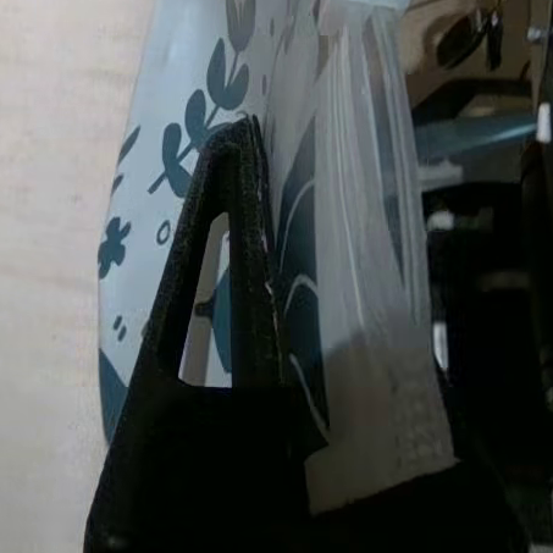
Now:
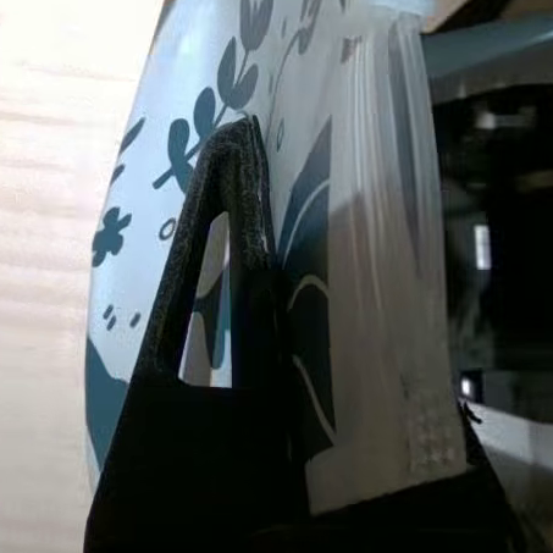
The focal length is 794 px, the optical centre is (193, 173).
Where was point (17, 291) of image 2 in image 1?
out of view
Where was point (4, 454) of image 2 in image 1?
out of view
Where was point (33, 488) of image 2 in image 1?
out of view
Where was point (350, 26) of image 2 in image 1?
on the gripper
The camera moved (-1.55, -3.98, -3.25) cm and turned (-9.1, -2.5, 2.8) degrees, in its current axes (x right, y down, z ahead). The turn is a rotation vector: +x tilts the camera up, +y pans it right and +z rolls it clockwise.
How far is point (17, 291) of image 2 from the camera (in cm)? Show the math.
Match in image 1: out of view, so can't triangulate
Depth by eye ≈ 27.0 cm
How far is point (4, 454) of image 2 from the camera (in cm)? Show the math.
Match in image 1: out of view, so can't triangulate
Depth by eye ≈ 25.6 cm
